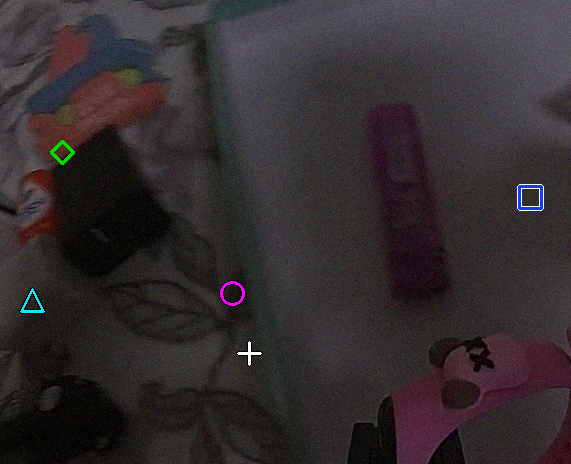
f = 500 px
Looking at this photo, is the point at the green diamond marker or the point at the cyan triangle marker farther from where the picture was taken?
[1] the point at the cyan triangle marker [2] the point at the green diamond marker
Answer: [2]
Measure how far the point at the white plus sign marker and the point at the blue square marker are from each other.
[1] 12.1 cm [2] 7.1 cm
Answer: [1]
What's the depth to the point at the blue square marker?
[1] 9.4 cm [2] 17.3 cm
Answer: [2]
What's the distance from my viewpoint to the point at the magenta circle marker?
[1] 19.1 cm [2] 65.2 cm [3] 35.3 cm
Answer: [1]
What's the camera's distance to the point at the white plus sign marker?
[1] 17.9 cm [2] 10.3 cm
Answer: [1]
